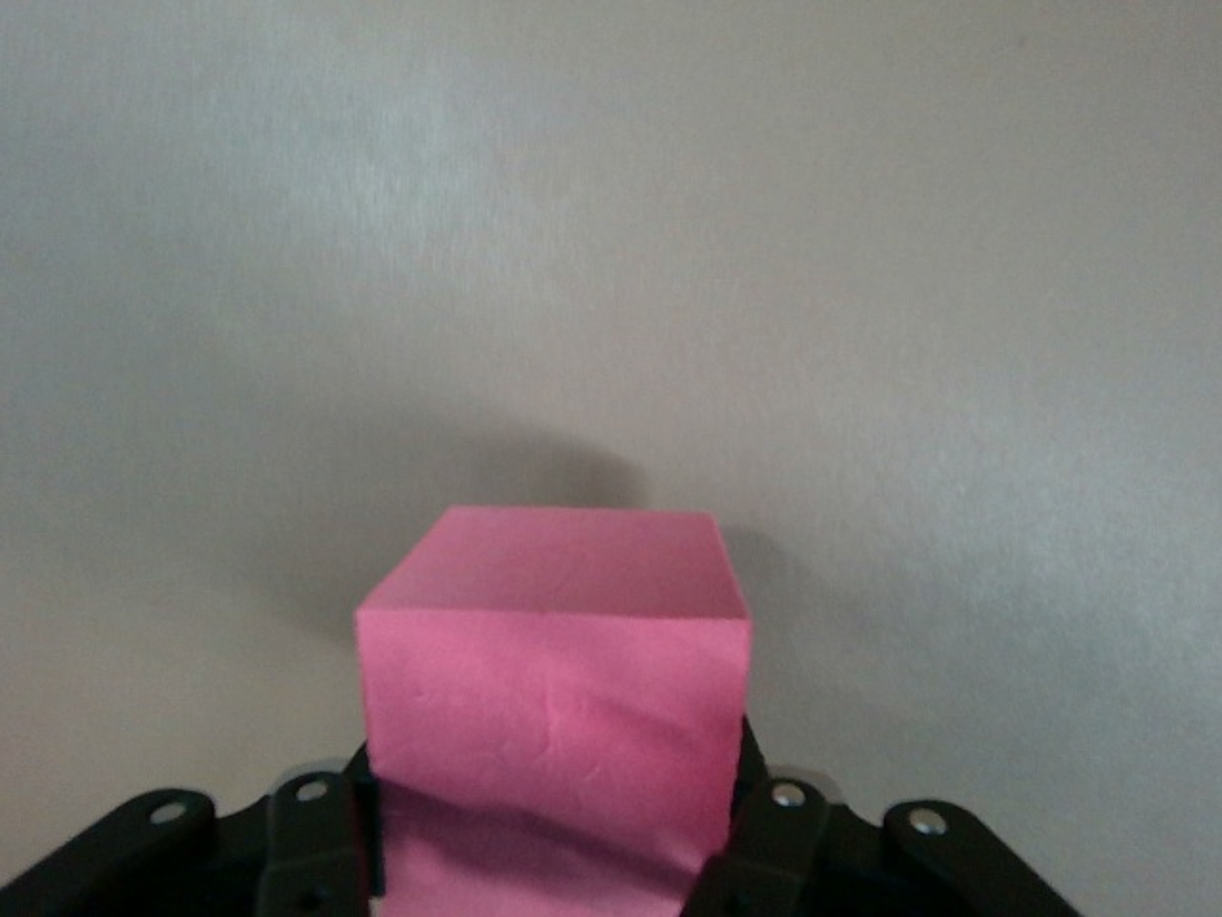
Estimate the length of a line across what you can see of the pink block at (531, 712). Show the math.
Real span ~ 5.8 cm
Opposite edges: (367, 712), (743, 712)
Apparent span = 743 - 367 = 376 px
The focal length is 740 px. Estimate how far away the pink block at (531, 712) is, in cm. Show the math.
Depth = focal length * real span / apparent span = 740 * 5.8 / 376 = 11.4 cm
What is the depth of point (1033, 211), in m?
0.184
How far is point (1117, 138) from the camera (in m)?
0.181
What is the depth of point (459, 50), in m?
0.184
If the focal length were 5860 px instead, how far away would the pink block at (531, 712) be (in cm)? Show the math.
Depth = focal length * real span / apparent span = 5860 * 5.8 / 376 = 90.4 cm
